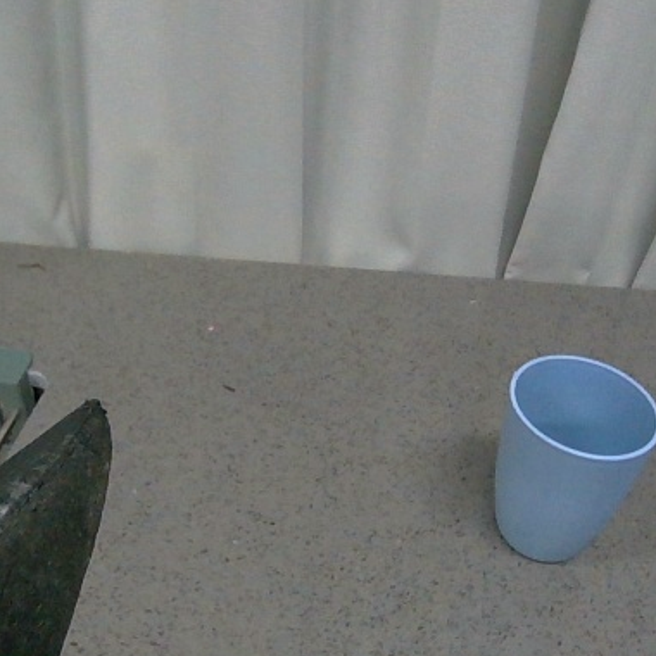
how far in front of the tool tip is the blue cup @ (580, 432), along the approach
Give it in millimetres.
Close to 243 millimetres.
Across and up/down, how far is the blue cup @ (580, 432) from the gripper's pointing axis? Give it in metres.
You'd move 0.144 metres to the right and 0.208 metres down.
